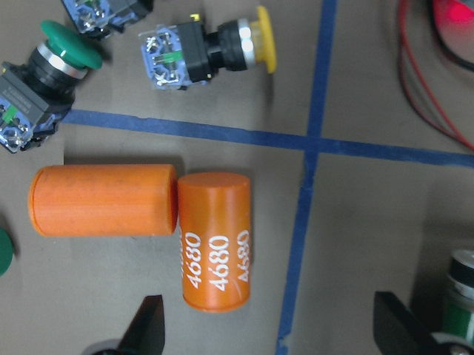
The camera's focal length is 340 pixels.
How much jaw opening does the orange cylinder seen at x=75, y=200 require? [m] 0.04 meters.
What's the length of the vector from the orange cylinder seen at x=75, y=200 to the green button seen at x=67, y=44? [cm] 9 centimeters.
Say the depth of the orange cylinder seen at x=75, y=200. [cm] 20 centimeters.
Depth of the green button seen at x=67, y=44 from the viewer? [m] 0.20 meters.
